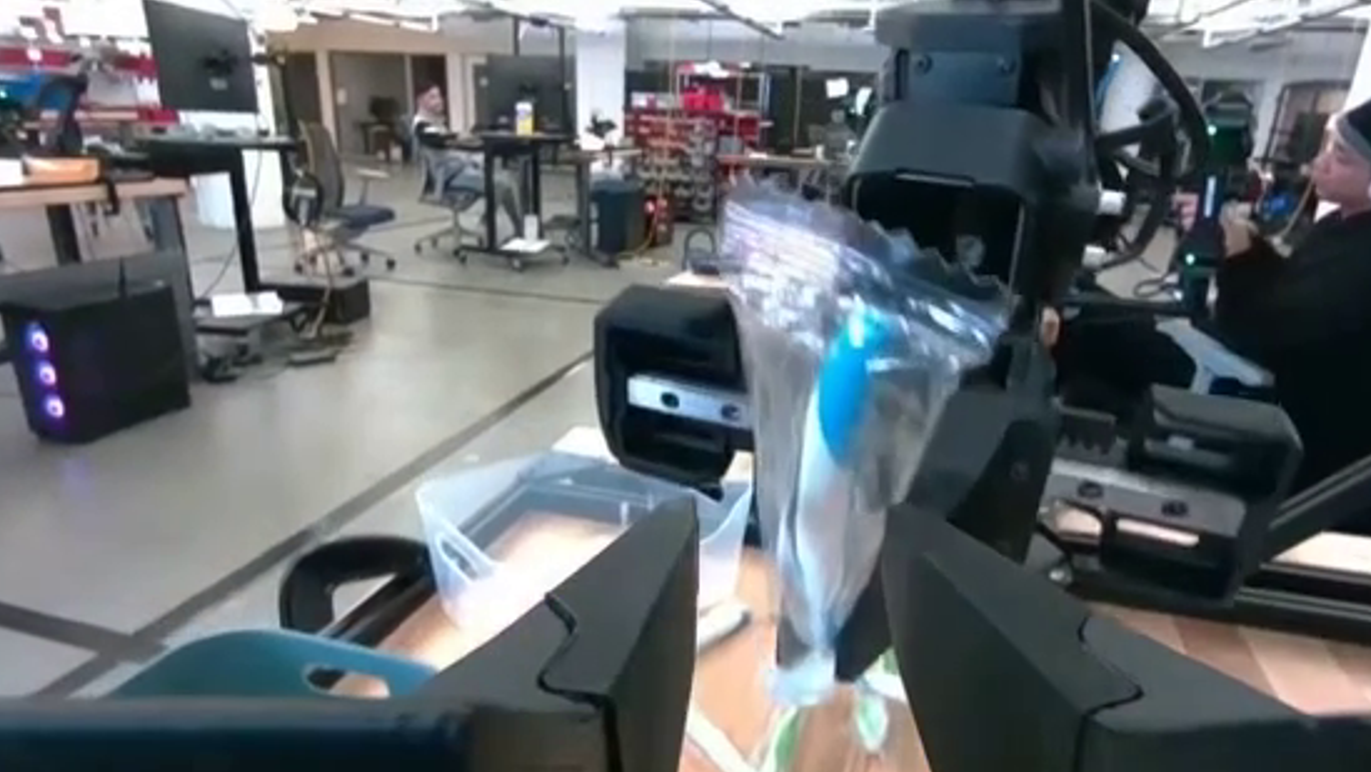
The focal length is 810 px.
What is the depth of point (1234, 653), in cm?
53.0
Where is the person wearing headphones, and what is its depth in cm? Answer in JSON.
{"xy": [1327, 313], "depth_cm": 151.9}
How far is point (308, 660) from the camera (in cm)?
37.5
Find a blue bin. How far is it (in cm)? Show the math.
Location: (250, 663)
Opposite edges: (153, 663), (418, 663)
Apparent size = 418 − 153 = 265 px
Real size ≈ 11.7 cm
Depth = focal length × real size / apparent size = 810 × 11.7 / 265 = 35.8 cm
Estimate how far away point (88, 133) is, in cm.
358.1
